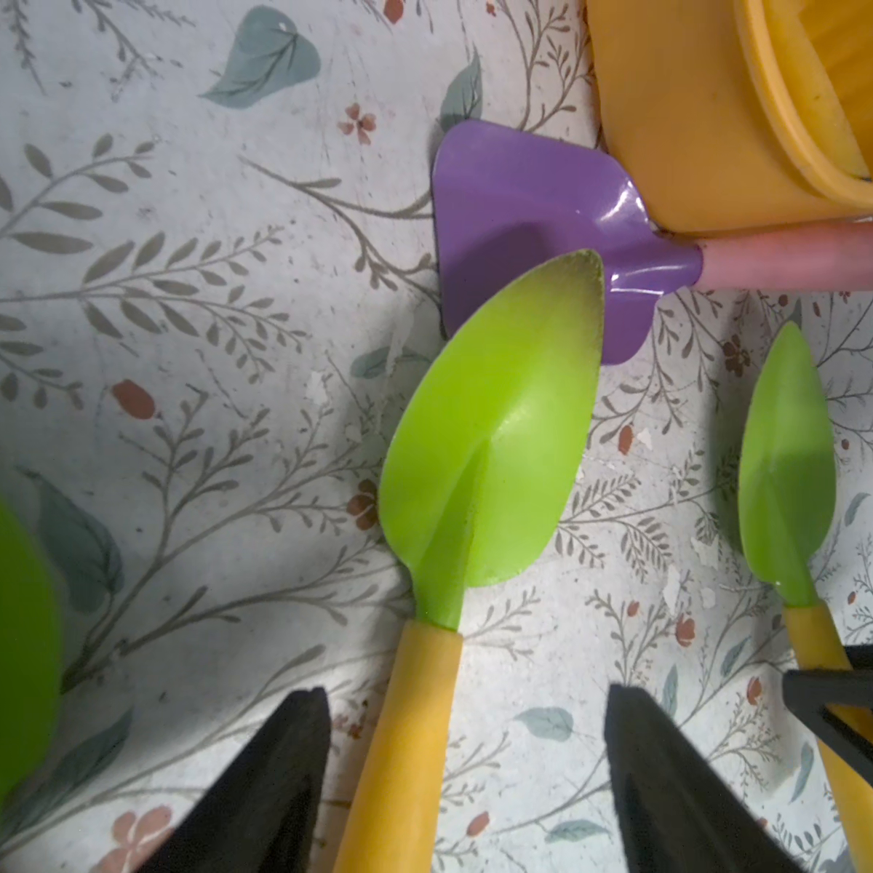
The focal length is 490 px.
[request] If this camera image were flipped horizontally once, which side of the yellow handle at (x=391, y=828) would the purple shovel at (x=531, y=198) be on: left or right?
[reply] left
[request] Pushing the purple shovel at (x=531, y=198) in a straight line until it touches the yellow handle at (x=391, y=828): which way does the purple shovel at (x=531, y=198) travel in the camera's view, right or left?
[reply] left
